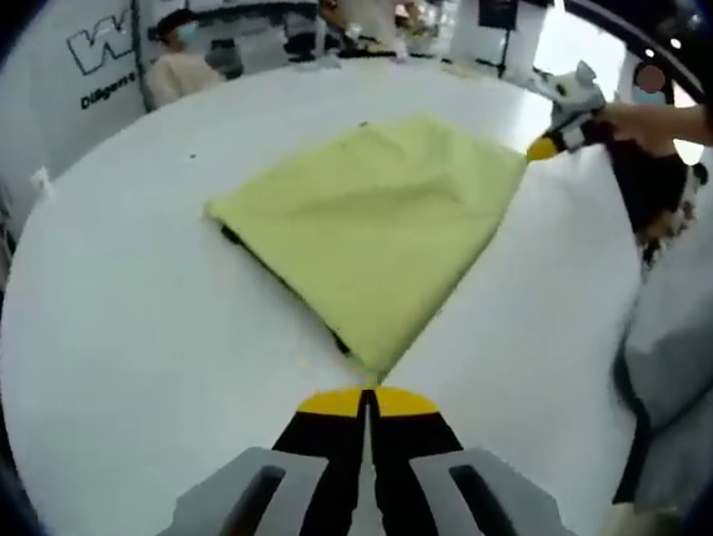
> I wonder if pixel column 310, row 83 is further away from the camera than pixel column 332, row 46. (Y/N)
N
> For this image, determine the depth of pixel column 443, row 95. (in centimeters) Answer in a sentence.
From where the picture was taken, pixel column 443, row 95 is about 56.8 cm away.
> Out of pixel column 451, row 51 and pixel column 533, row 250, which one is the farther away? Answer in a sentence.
Checking pixel column 451, row 51 against pixel column 533, row 250, the farther from the camera turns out to be pixel column 451, row 51.
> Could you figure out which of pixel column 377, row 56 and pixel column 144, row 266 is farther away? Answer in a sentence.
Comparing how far pixel column 377, row 56 and pixel column 144, row 266 are from the camera, the farther is pixel column 377, row 56.
